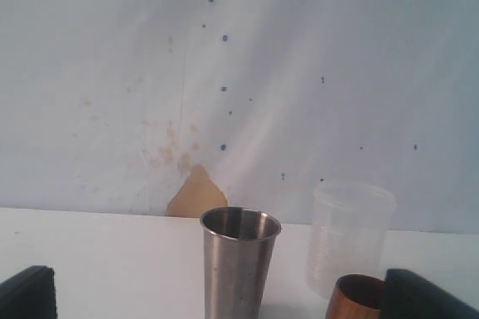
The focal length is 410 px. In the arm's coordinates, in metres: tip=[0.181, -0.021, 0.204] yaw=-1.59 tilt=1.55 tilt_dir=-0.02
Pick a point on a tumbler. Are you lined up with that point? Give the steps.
Tumbler: pixel (239, 269)
Going straight down, the gripper lands: below the image
Error right in the image ≈ 0.041 m
Error up in the image ≈ 0.250 m
Image right, in the arm's axes = (cos(yaw), sin(yaw)) = (cos(-1.59), sin(-1.59)) = (-0.019, -1.000)
Image up, in the arm's axes = (-sin(yaw), cos(yaw)) = (1.000, -0.019)
Move = error right · image right + error up · image up = 0.041 · (-0.019, -1.000) + 0.250 · (1.000, -0.019) = (0.249, -0.046) m
New position = tip + move = (0.181, -0.021) + (0.249, -0.046) = (0.430, -0.067) m
Distance to move = √(0.249² + (-0.046)²) = 0.253 m
Lined up (within 0.02 m)? 0.253 ≥ 0.02, so no
